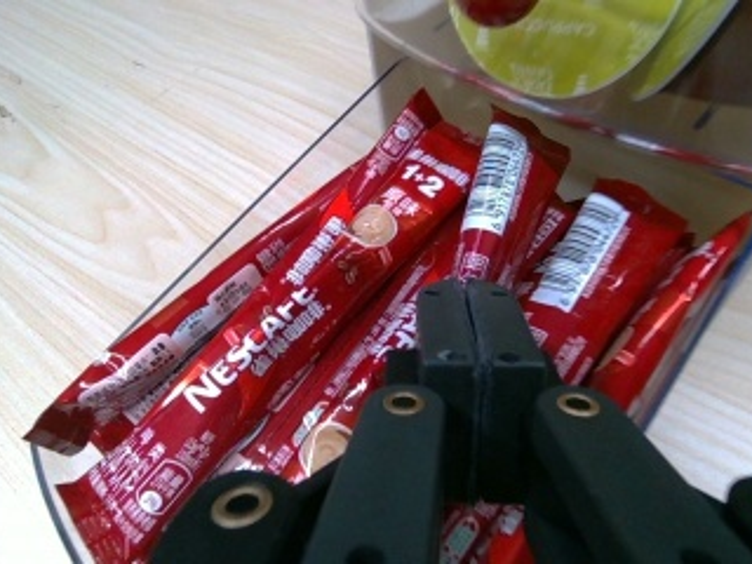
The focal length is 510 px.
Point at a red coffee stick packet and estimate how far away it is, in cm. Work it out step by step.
Pixel: (588, 285)
Opposite edges: (554, 249), (634, 307)
Size in the image = √((634 − 554)² + (307 − 249)²) = 99 px
Physical size ≈ 2.4 cm
Depth = focal length × physical size / size in the image = 510 × 2.4 / 99 = 12.4 cm
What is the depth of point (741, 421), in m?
0.177
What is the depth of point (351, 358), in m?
0.134
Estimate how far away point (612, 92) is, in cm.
11.2
